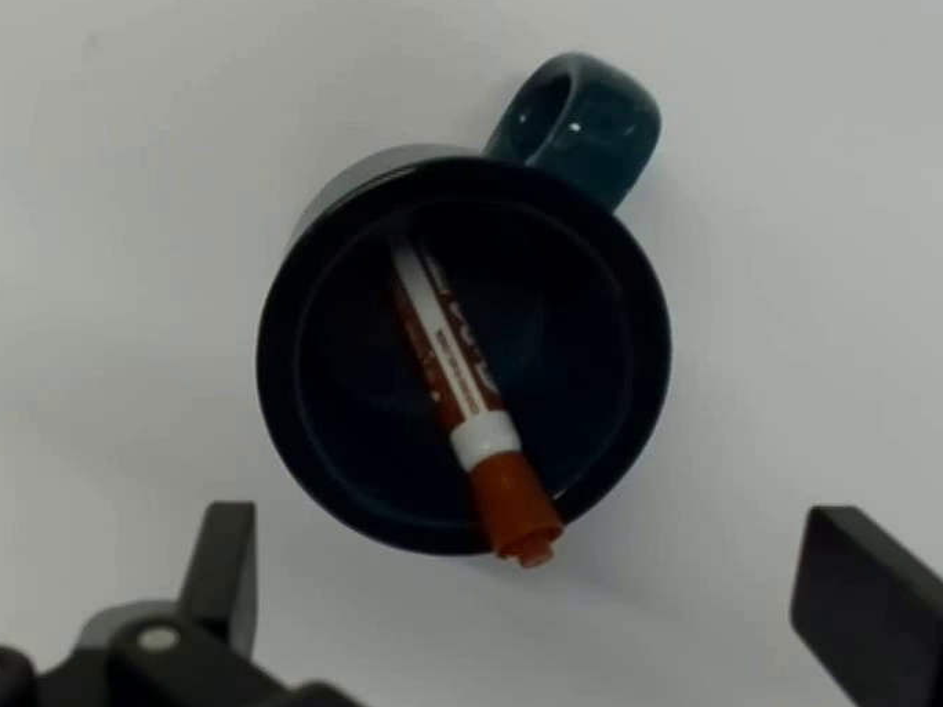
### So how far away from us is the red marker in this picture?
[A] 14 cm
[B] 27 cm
B

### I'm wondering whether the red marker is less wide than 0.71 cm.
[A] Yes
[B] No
B

